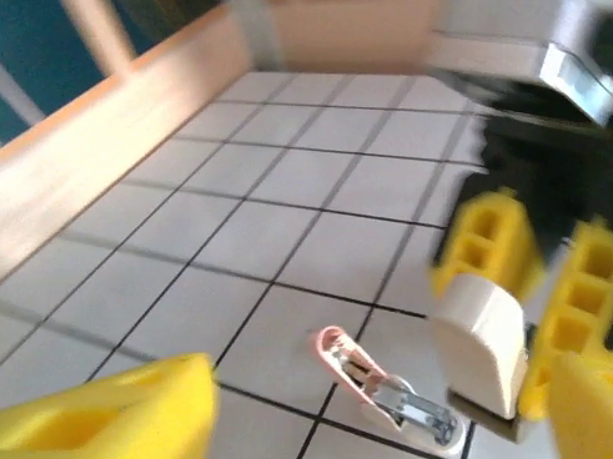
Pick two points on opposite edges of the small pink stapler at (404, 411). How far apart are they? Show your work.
Actual span ≈ 11.2 cm
Edges: (313, 343), (458, 451)
Apparent span = sqrt((458 - 313)^2 + (451 - 343)^2) = 181 px
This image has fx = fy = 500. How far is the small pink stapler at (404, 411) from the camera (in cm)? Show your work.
Depth = focal length * actual span / apparent span = 500 * 11.2 / 181 = 30.9 cm
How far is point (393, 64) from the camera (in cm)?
77.9
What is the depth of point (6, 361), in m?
0.429
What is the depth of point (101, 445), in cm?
6.1
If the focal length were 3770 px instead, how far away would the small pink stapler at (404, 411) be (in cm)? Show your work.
Depth = focal length * actual span / apparent span = 3770 * 11.2 / 181 = 233.3 cm
